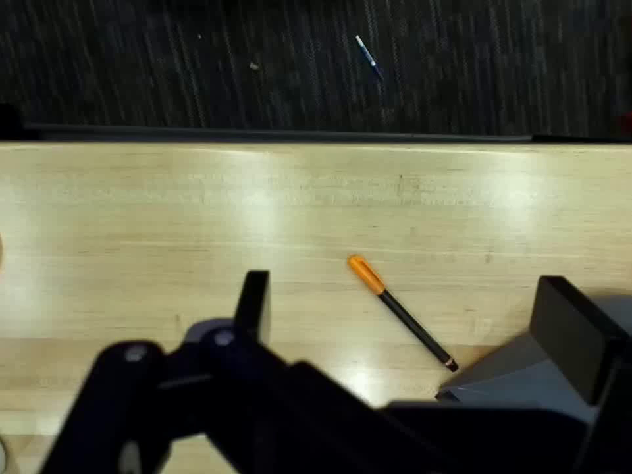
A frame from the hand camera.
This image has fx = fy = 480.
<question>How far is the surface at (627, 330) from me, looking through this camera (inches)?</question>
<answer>15.8 in, roughly.</answer>
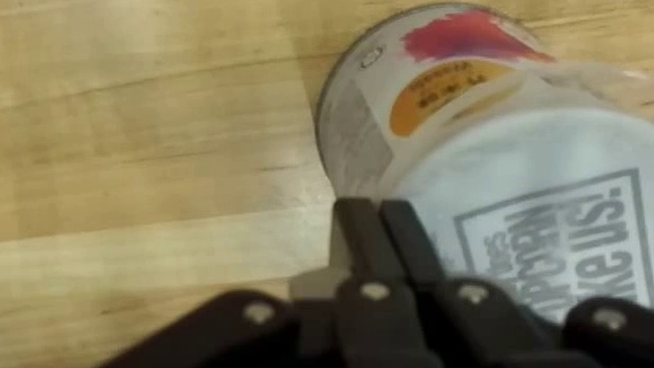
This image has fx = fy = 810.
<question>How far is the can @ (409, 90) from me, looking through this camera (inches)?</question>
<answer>7.9 in, roughly.</answer>
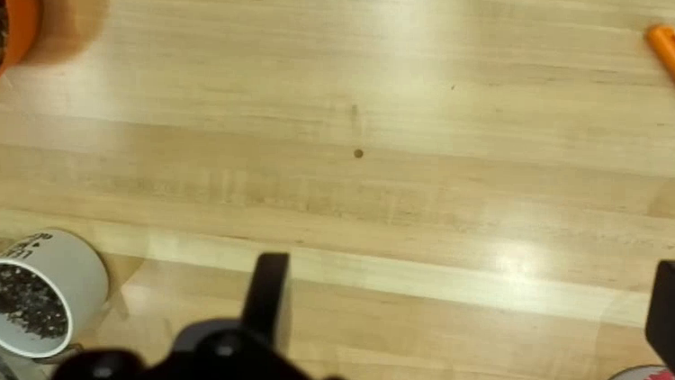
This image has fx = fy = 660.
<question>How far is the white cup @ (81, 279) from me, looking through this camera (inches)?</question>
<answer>18.3 in, roughly.</answer>
